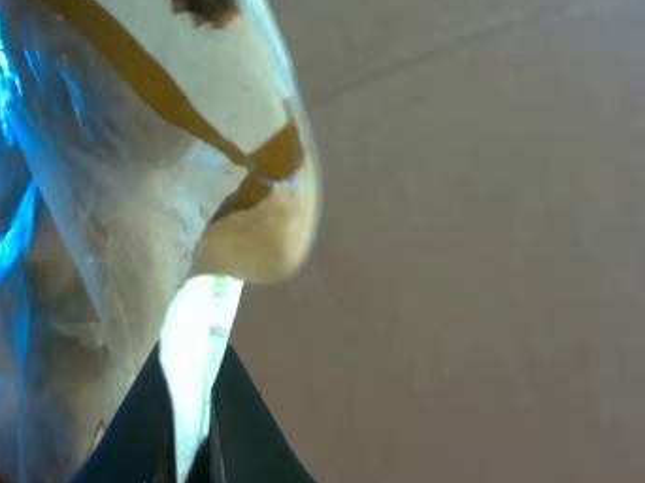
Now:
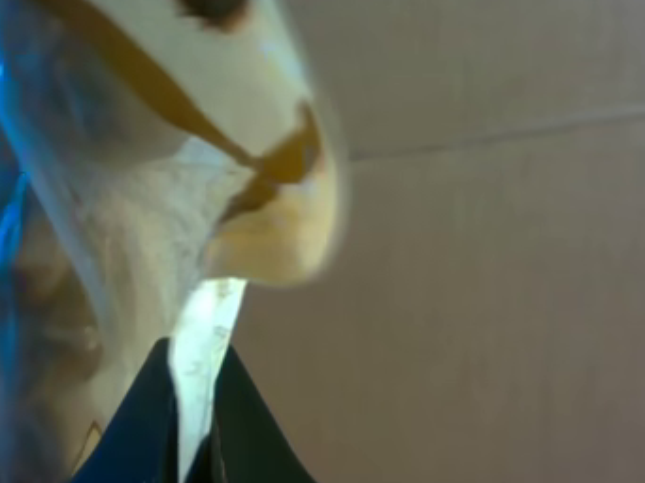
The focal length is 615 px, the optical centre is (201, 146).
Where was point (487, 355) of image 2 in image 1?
[440, 267]
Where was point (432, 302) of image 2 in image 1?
[376, 231]
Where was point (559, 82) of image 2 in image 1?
[416, 13]
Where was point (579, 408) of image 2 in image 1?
[538, 296]
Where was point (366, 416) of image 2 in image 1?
[353, 348]
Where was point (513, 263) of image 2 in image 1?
[433, 179]
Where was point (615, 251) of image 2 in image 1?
[518, 148]
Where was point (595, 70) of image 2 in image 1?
out of view
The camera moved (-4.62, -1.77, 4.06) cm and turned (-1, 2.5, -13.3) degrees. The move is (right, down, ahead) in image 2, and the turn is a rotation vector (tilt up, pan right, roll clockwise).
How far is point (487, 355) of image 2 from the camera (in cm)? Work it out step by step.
Match in image 1: (440, 267)
Lens distortion: small
With the camera's turn undone = (440, 267) rotated by (1, -2.5, 13.3) degrees = (377, 302)
Shift in x = 377 - 487 = -110 px
Pixels from centre = 377 - 201 = 176 px
Depth = (focal length · move right - pixels from centre · move ahead) / shift = (615 · (-4.62) - 176 · 4.06) / (-110) = (-2841.3 - 714.56) / (-110) = -3555.86 / (-110) = 32.3 cm
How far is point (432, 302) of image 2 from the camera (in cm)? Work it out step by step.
Match in image 1: (376, 231)
Lens distortion: small
With the camera's turn undone = (376, 231) rotated by (1, -2.5, 13.3) degrees = (325, 254)
Shift in x = 325 - 432 = -107 px
Pixels from centre = 325 - 201 = 124 px
Depth = (focal length · move right - pixels from centre · move ahead) / shift = (615 · (-4.62) - 124 · 4.06) / (-107) = (-2841.3 - 503.44) / (-107) = -3344.74 / (-107) = 31.3 cm
